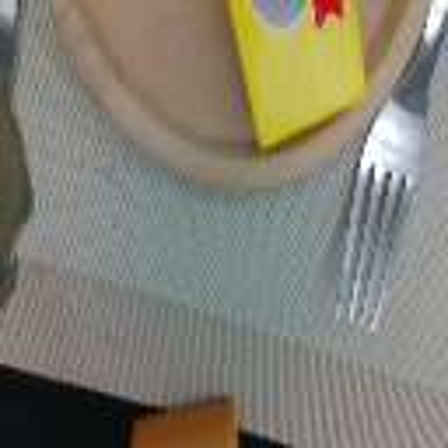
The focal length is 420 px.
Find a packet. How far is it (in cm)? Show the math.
Position in the image: (302, 68)
Endpoints: (246, 75), (359, 52)
Size in the image = √((359 - 246)² + (75 - 52)²) = 115 px
Real size ≈ 3.3 cm
Distance = focal length × real size / size in the image = 420 × 3.3 / 115 = 12.1 cm
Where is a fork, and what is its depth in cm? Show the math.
Position in the image: (376, 218)
Endpoints: (361, 151), (419, 167)
Size in the image = √((419 - 361)² + (167 - 151)²) = 60 px
Real size ≈ 2.2 cm
Distance = focal length × real size / size in the image = 420 × 2.2 / 60 = 15.4 cm
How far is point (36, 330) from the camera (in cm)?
19.3
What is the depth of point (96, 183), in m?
0.170
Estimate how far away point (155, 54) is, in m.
0.145
